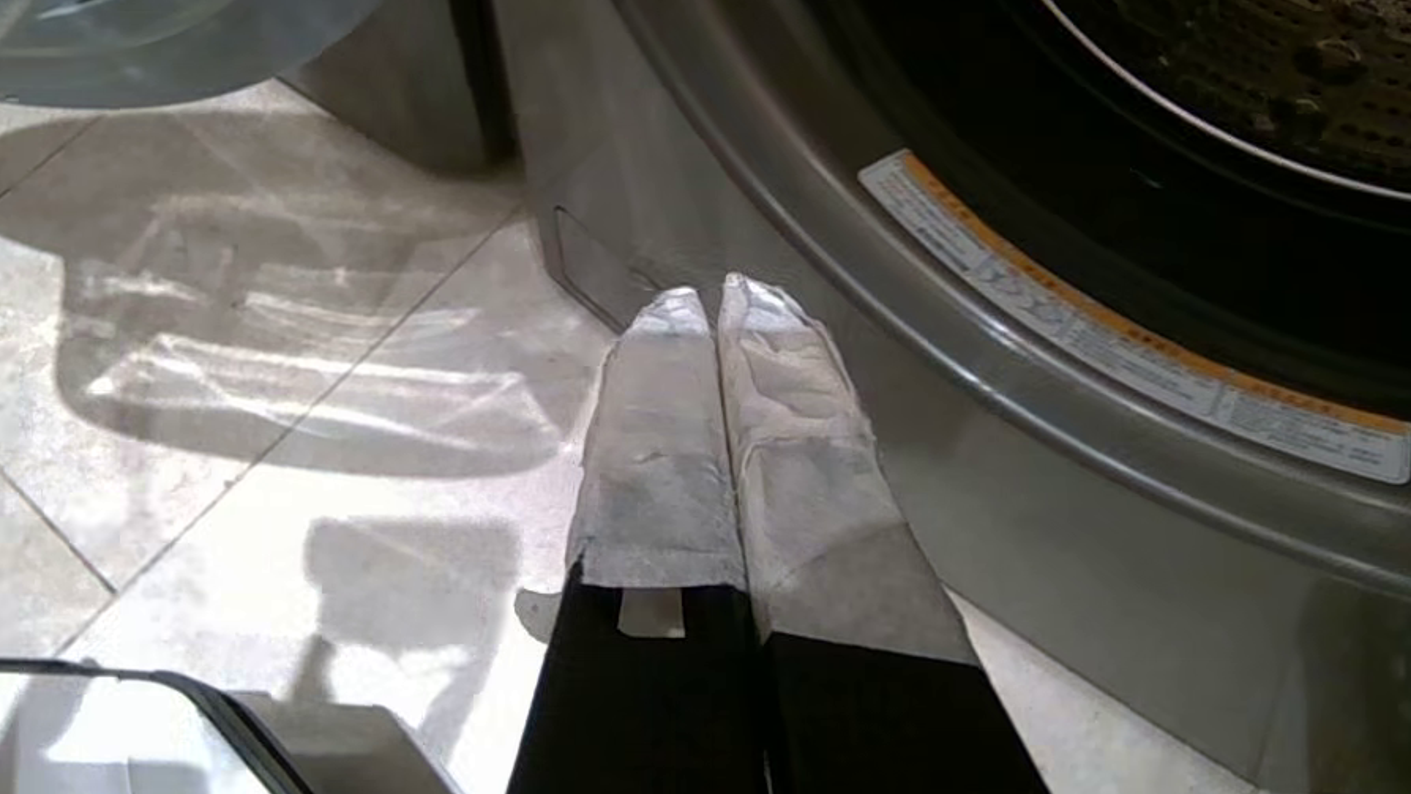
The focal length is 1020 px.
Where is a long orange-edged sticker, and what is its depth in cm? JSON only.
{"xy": [1129, 355], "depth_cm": 42.7}
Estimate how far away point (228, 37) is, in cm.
43.9
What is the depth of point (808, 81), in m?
0.44
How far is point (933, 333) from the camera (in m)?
0.47
